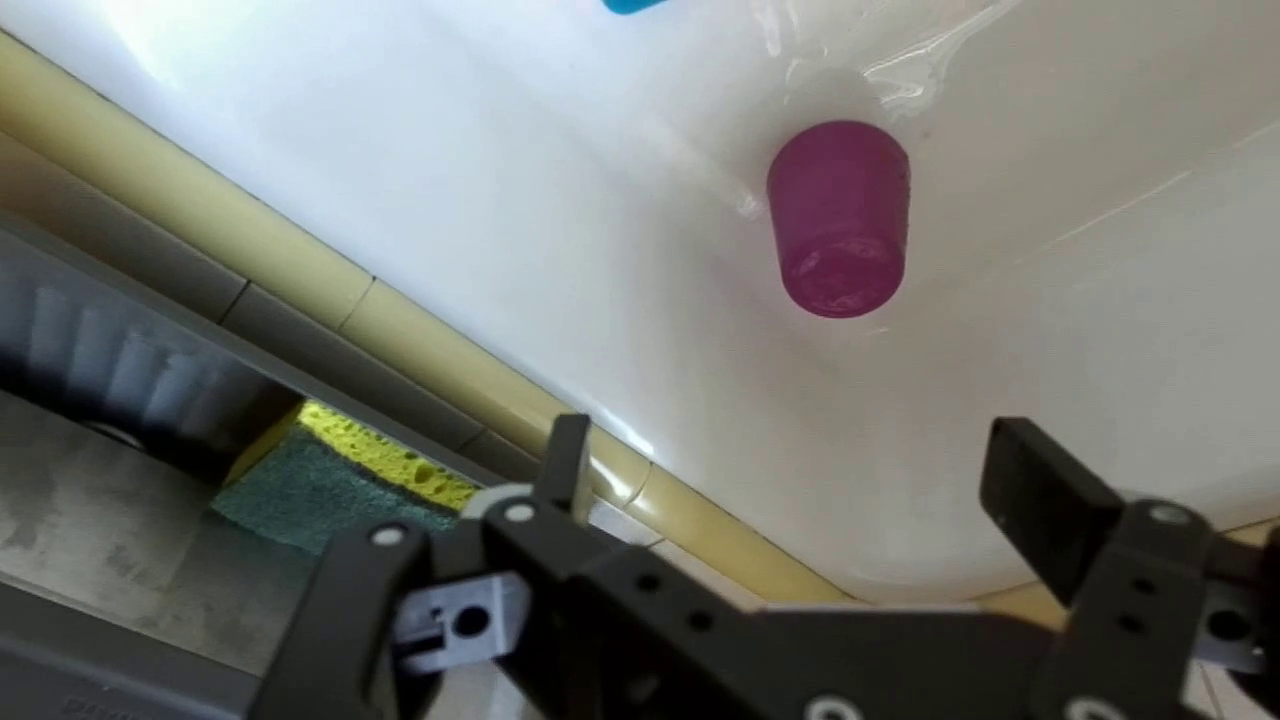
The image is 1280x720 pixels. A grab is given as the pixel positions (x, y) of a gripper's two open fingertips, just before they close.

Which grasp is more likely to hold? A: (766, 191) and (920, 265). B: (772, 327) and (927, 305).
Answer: A

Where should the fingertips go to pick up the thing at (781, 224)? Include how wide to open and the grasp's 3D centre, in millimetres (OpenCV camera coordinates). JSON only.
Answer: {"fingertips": [[756, 239], [927, 215]], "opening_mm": 82, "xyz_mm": [96, -67, 361]}

